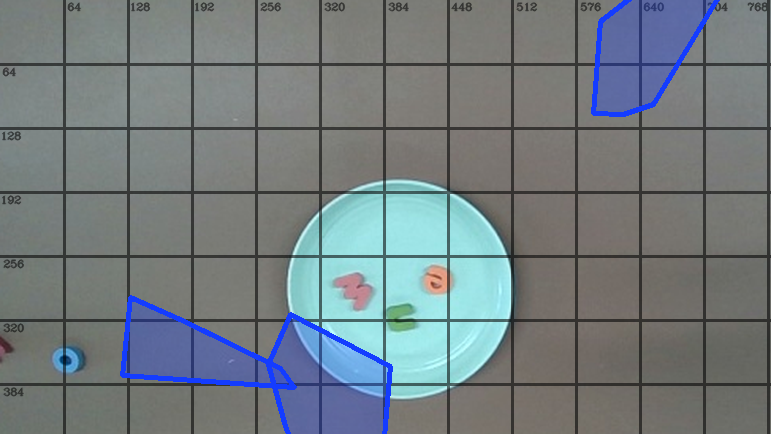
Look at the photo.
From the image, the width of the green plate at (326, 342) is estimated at 199 mm.
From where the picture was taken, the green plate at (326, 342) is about 562 mm away.
